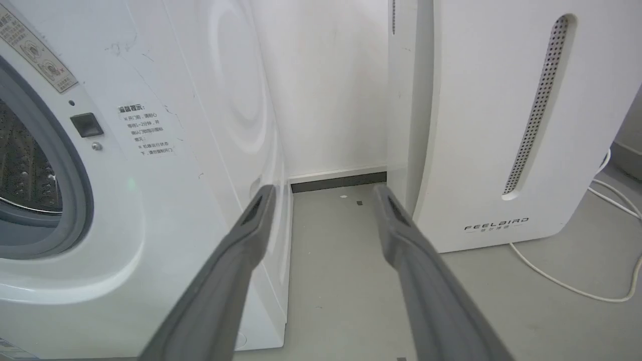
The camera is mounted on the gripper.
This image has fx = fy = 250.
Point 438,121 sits 39.2 cm from the camera.
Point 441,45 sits 33.8 cm from the camera.
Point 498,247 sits 60.4 cm from the camera.
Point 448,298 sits 6.5 cm from the camera.
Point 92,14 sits 16.6 cm from the camera.
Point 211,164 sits 26.6 cm from the camera.
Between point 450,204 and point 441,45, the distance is 29.8 cm.
